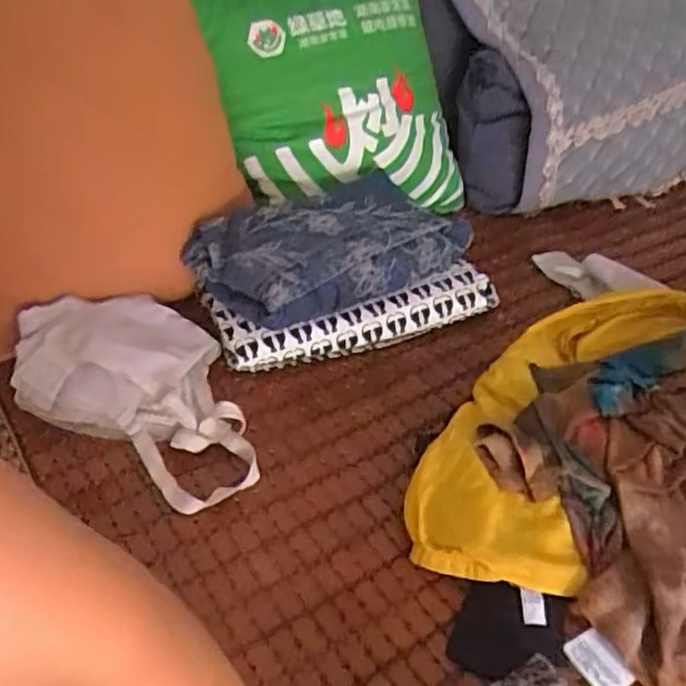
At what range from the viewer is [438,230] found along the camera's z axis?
0.751 metres

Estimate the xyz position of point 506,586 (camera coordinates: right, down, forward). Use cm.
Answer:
(12.3, 18.3, 52.4)

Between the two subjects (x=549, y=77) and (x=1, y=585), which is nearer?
(x=1, y=585)

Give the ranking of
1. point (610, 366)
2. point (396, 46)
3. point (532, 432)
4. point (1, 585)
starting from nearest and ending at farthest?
point (1, 585) < point (532, 432) < point (610, 366) < point (396, 46)

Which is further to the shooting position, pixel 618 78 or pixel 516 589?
pixel 618 78

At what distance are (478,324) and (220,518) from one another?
370 mm

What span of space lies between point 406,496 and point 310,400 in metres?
0.155

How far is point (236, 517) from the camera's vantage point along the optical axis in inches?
22.29

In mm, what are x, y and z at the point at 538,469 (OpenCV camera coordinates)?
(162, 105, 578)

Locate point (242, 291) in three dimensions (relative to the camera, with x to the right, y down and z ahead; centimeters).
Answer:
(-10.1, -5.1, 69.7)

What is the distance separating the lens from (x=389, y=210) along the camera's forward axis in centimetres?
74.2

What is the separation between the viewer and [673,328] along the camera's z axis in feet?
2.466

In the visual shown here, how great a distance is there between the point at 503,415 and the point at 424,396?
87 millimetres

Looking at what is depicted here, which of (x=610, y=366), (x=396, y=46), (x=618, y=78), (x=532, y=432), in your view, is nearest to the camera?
(x=532, y=432)

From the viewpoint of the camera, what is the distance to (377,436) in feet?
2.148

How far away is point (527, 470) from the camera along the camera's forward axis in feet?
1.906

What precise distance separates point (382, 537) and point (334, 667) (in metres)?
0.118

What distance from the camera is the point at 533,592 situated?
0.512 meters

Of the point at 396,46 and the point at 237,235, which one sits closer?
the point at 237,235

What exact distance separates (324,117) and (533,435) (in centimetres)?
48.0

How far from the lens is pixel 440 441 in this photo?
62.4cm

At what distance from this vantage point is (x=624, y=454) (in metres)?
0.607

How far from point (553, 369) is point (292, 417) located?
0.271 m
